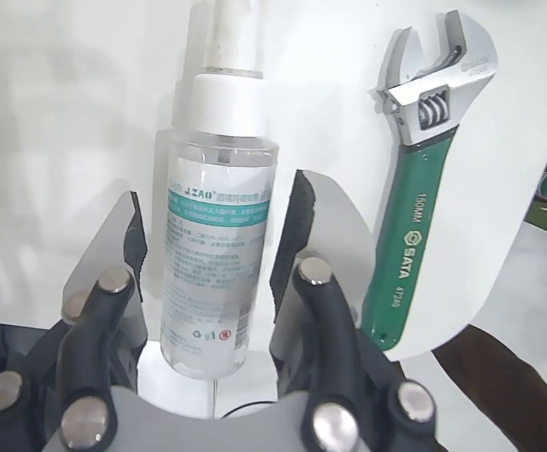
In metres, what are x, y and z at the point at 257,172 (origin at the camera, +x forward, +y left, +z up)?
(0.102, 0.005, 0.017)

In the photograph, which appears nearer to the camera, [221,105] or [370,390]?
[370,390]

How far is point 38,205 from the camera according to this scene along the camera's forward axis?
0.131 meters

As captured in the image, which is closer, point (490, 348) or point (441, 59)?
point (441, 59)

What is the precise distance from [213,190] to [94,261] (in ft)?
0.132

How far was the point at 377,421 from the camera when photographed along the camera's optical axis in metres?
0.070

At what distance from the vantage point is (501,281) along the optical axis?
0.995 m

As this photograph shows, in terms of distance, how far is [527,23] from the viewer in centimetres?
13.5

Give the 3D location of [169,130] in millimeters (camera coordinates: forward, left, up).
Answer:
(129, 43, 39)

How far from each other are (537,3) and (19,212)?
0.770ft

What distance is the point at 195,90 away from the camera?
98 mm

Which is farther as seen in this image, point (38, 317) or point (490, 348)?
point (490, 348)

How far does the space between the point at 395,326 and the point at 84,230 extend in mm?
155

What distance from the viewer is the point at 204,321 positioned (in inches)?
4.55

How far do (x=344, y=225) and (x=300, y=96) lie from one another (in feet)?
0.201

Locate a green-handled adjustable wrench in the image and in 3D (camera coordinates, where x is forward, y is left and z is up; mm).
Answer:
(418, 192), at (148, -61, 14)

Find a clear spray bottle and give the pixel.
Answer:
(219, 172)

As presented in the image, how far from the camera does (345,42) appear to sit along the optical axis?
0.127m

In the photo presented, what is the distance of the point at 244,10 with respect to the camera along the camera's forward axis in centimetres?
9.0
